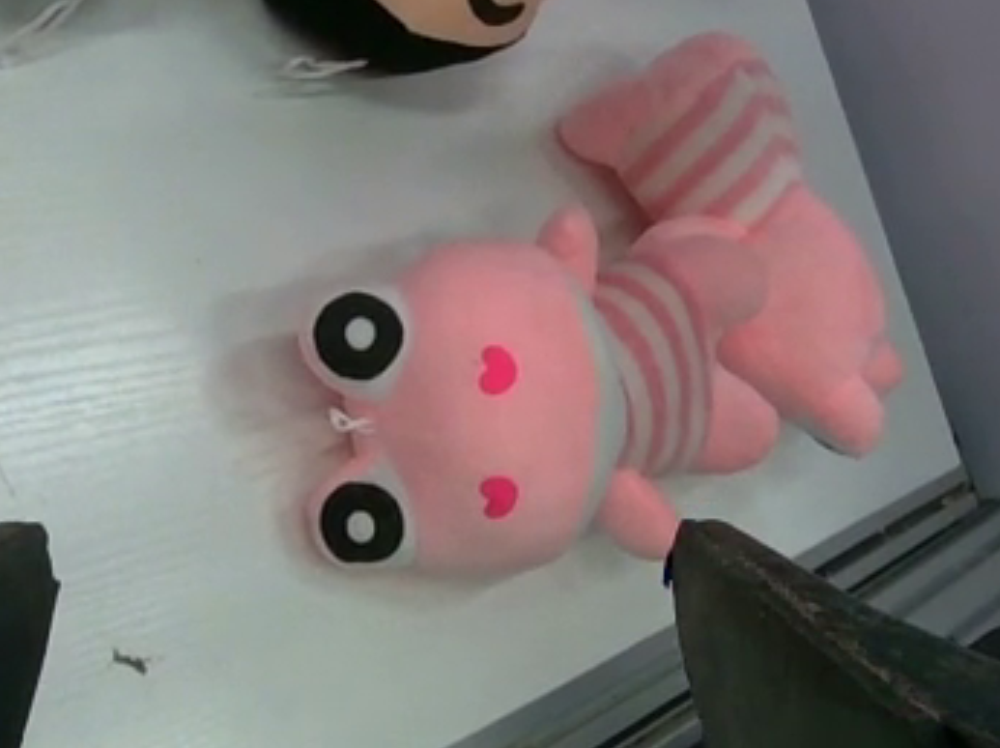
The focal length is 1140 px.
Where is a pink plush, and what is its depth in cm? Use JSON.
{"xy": [697, 131], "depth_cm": 48.0}
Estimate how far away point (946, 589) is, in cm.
63.4
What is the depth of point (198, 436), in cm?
37.6
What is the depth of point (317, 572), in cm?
39.3
